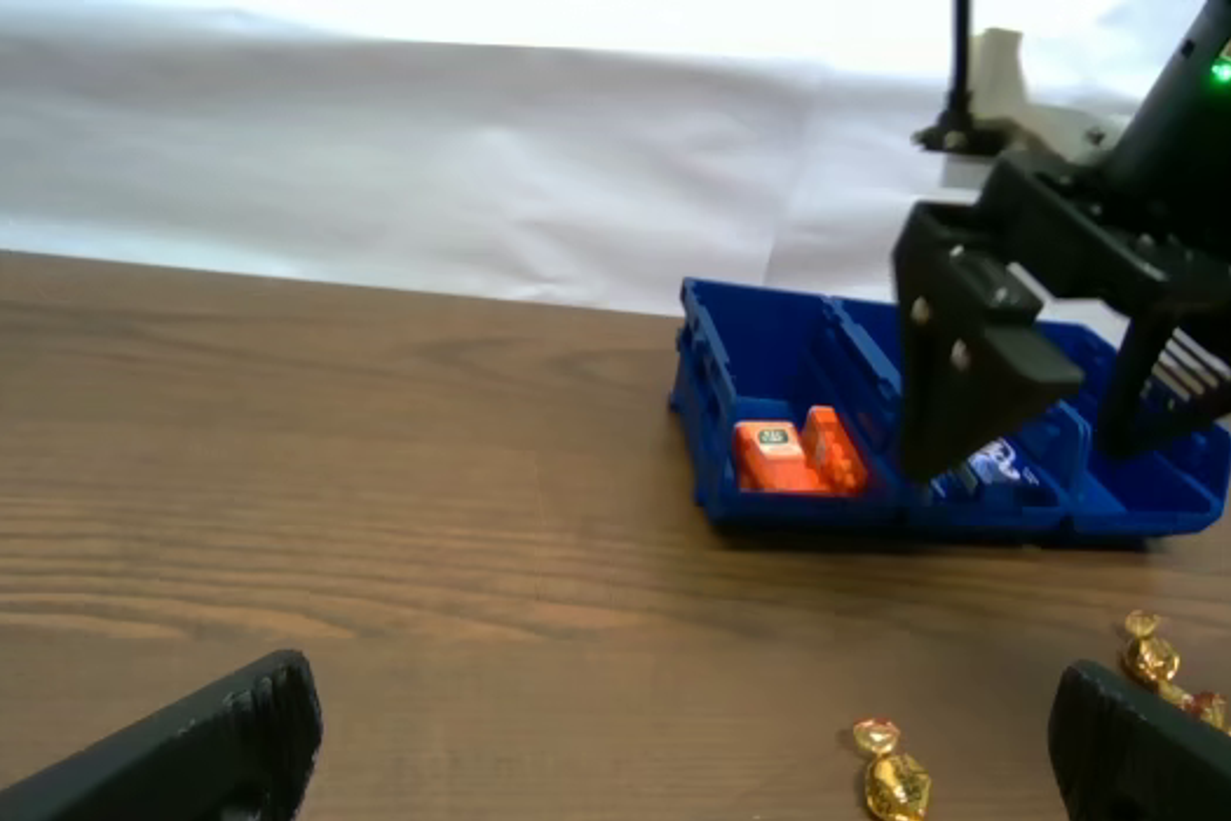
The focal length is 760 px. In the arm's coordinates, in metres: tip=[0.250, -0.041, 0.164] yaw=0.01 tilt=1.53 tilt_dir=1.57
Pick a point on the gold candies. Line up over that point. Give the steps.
Gold candies: pixel (894, 775)
Where the gripper would land: below the image
Gap right in the image: about 0.105 m
Gap up in the image: about 0.119 m
Image right, in the arm's axes = (cos(yaw), sin(yaw)) = (cos(0.01), sin(0.01)) = (1.000, 0.010)
Image up, in the arm's axes = (-sin(yaw), cos(yaw)) = (-0.010, 1.000)
Move = gap right * image right + gap up * image up = 0.105 * (1.000, 0.010) + 0.119 * (-0.010, 1.000) = (0.104, 0.120) m
Target = tip + move = (0.250, -0.041) + (0.104, 0.120) = (0.354, 0.079) m
Distance to move = sqrt(0.104^2 + 0.120^2) = 0.159 m
Lined up before the move (within 0.02 m)? 0.159 >= 0.02, so no
